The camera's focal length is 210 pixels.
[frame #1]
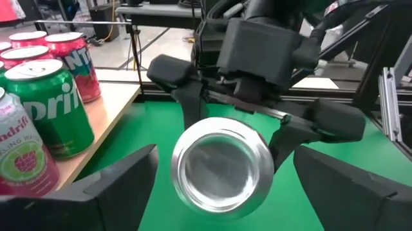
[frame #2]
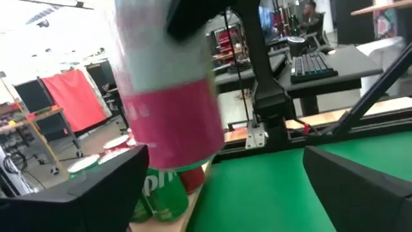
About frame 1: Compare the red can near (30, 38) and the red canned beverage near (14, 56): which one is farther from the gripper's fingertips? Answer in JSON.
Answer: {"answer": "red can"}
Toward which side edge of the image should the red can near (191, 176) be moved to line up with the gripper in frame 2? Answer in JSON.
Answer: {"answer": "right"}
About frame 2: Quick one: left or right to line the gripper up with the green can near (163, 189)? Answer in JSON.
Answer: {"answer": "left"}
